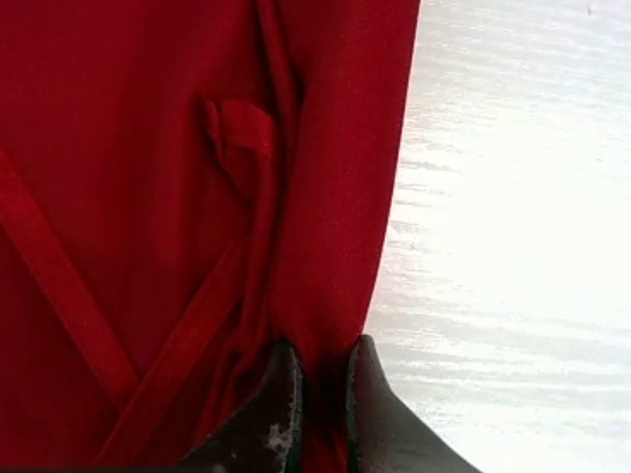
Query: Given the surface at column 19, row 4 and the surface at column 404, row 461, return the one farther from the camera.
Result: The surface at column 19, row 4
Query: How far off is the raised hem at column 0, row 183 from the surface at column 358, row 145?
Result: Roughly 8.0 cm
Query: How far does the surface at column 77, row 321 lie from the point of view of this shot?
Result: Roughly 15.1 cm
